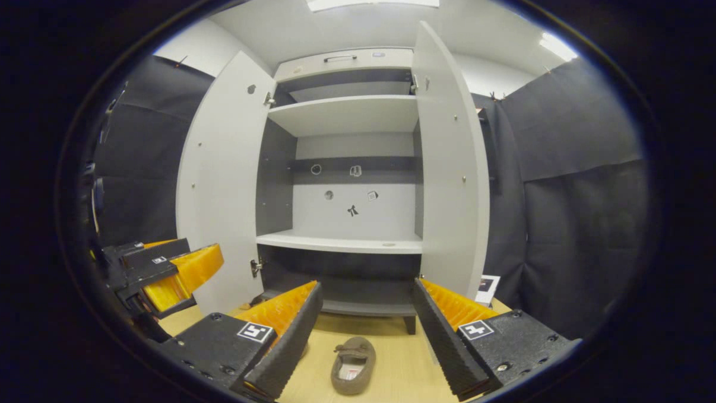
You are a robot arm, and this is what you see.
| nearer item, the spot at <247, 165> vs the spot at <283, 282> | the spot at <247, 165> |
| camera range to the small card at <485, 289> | 481 millimetres |
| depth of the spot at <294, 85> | 567 millimetres |
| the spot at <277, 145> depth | 613 millimetres |
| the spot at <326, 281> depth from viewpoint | 600 millimetres |
